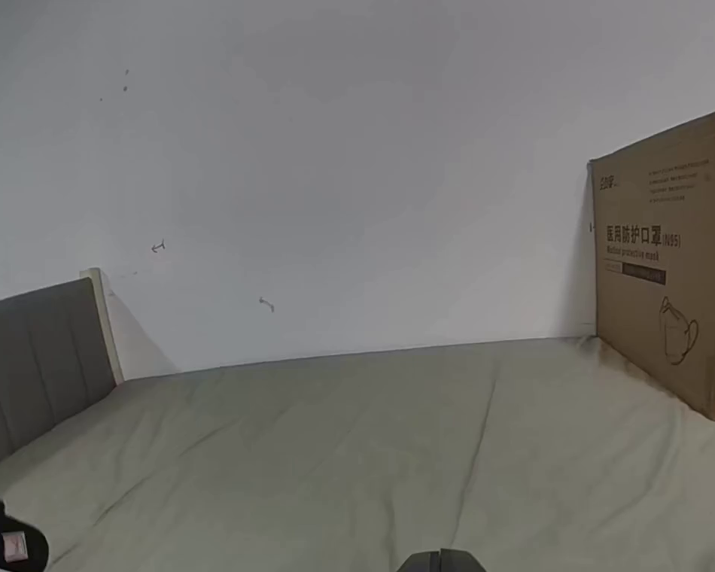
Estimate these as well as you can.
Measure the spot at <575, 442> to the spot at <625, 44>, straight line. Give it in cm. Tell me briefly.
Somewhere around 114.3 centimeters.
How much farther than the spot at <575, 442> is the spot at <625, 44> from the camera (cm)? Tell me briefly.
45.9 centimeters farther.
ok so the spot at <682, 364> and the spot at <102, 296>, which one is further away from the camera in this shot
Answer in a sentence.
The spot at <102, 296>, it's more distant.
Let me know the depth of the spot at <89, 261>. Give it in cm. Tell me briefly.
Close to 130.7 centimeters.
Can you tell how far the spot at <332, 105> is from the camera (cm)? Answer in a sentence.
I'd estimate 113.6 centimeters.
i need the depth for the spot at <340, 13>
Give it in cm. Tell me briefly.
Close to 110.0 centimeters.
